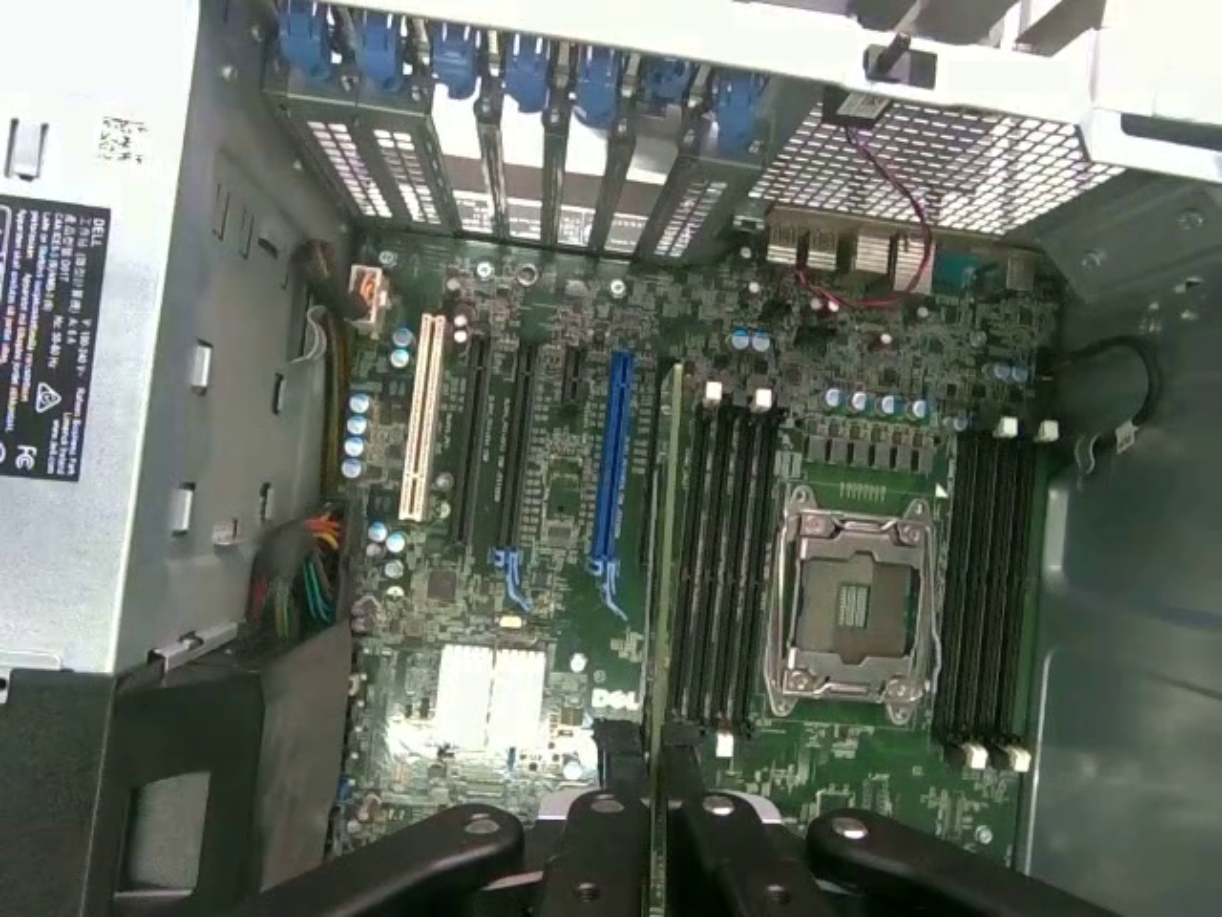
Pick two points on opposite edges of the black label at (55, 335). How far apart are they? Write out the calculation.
Real size ≈ 6.5 cm
Edges: (55, 203), (55, 480)
Size in pixels = 480 - 203 = 277 px
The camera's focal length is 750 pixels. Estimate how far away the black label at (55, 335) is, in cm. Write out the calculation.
Depth = focal length × real size / size in pixels = 750 × 6.5 / 277 = 17.6 cm
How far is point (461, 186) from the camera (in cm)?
27.3
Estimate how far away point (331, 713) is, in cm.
27.3
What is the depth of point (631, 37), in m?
0.184
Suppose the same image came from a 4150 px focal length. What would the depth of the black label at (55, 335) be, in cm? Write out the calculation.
Depth = focal length × real size / size in pixels = 4150 × 6.5 / 277 = 97.4 cm
